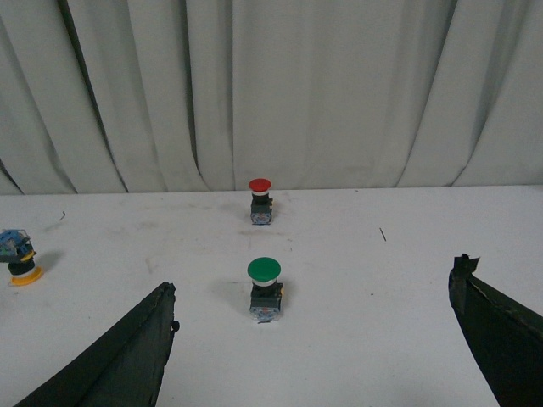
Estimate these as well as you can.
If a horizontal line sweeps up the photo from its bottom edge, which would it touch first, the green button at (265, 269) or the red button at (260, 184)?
the green button

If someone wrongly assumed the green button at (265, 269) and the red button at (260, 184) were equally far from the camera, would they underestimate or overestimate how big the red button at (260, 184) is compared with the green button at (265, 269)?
underestimate

